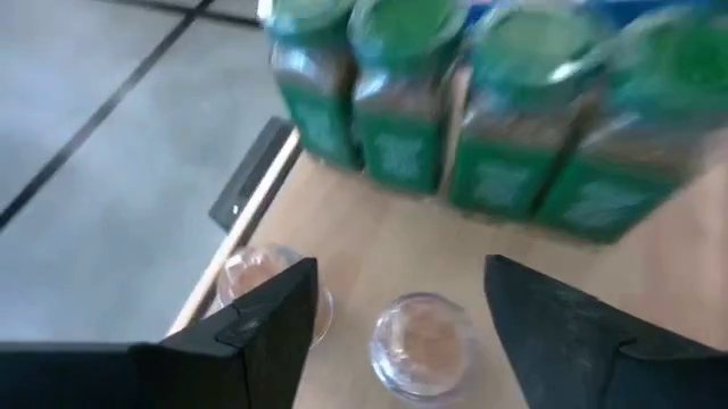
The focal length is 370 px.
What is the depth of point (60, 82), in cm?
160.4
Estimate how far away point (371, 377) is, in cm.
17.4
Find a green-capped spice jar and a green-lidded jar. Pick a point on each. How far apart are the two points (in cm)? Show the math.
Green-capped spice jar: pixel (633, 164), depth ≈ 13.1 cm
Green-lidded jar: pixel (405, 32), depth ≈ 13.0 cm
Gap across the image ≈ 9.4 cm
Depth gap = 13.1 − 13.0 = 0.1 cm
Straight-line distance = √(gap across the image² + depth gap²) = √(9.4² + 0.1²) = 9.4 cm
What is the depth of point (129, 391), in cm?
3.6
